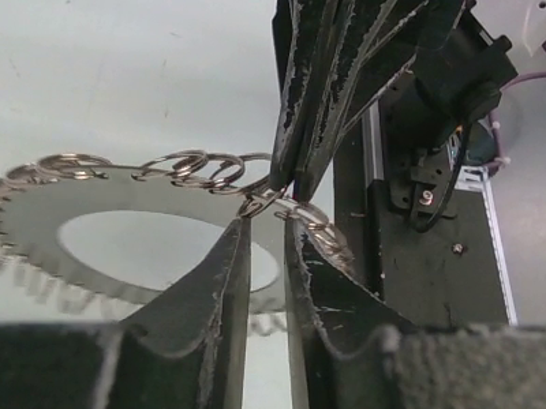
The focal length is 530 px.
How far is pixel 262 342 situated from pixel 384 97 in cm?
28.6

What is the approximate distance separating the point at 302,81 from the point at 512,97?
573 millimetres

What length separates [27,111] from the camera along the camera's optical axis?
456 mm

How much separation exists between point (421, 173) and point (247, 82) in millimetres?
194

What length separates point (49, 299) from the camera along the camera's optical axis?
1.268ft

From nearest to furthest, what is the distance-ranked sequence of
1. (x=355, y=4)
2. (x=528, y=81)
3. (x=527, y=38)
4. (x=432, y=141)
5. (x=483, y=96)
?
(x=355, y=4) → (x=527, y=38) → (x=483, y=96) → (x=432, y=141) → (x=528, y=81)

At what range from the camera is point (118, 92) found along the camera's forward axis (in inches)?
19.26

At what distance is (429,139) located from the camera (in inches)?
20.27

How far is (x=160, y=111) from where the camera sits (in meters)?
0.491

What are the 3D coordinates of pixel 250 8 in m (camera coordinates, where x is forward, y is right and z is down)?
(0.590, -0.025, -0.222)

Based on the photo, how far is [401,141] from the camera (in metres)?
0.527

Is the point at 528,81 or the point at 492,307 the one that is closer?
the point at 492,307

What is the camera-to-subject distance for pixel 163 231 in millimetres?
433

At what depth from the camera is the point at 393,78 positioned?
17.2 centimetres

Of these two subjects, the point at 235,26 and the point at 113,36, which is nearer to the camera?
the point at 113,36

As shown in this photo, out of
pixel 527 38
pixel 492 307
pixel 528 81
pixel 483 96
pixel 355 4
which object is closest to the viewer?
pixel 355 4

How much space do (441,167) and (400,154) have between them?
43 millimetres

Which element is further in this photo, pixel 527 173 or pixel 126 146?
pixel 527 173

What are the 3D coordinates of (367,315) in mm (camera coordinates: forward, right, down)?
(85, 15, 17)

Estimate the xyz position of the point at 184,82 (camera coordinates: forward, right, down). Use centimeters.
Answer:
(51.5, -8.6, -11.9)

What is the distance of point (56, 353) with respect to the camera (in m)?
0.035

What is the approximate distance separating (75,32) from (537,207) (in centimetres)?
49.7

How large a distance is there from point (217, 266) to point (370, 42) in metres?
0.067
